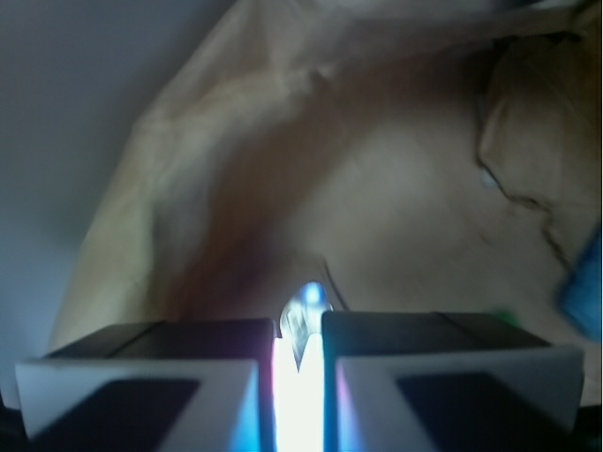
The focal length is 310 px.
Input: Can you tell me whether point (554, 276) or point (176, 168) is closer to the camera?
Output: point (176, 168)
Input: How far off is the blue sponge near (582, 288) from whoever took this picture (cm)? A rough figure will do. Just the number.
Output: 13
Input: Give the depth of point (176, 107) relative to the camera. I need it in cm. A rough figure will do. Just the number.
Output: 7
